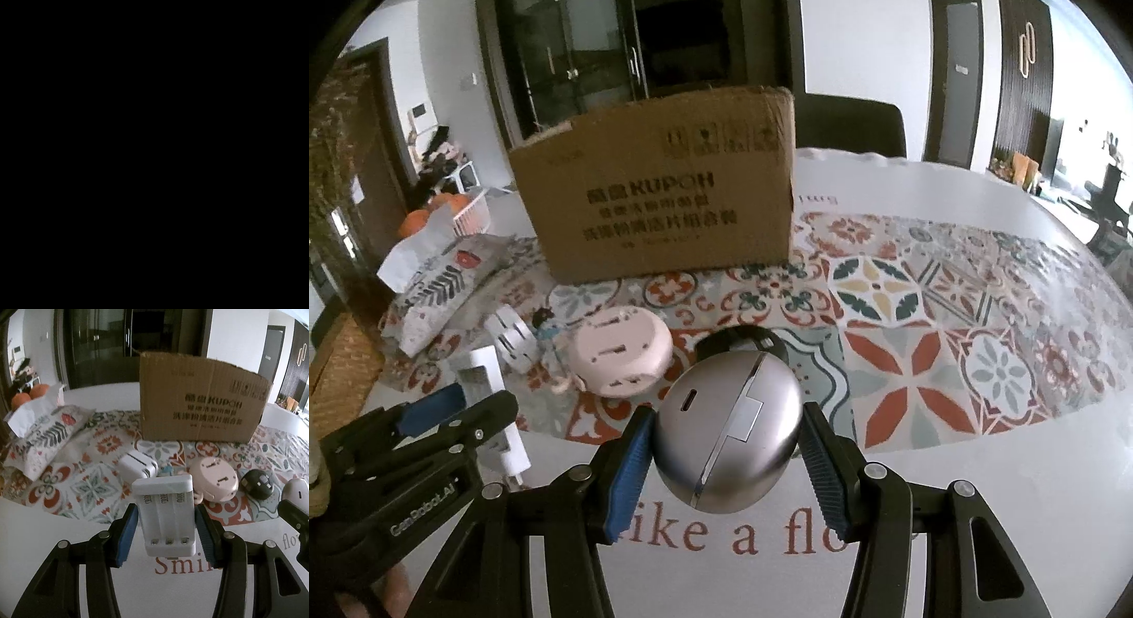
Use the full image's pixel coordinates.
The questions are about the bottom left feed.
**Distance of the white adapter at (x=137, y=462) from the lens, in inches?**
The depth is 6.7 inches.

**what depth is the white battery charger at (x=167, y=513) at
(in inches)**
Its depth is about 4.3 inches.

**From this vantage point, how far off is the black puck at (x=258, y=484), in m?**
0.171 metres.

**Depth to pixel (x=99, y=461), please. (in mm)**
It's 234 millimetres away.

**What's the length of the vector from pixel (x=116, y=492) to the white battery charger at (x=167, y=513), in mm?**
Estimated: 105 millimetres.

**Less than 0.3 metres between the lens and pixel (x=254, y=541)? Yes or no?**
Yes.

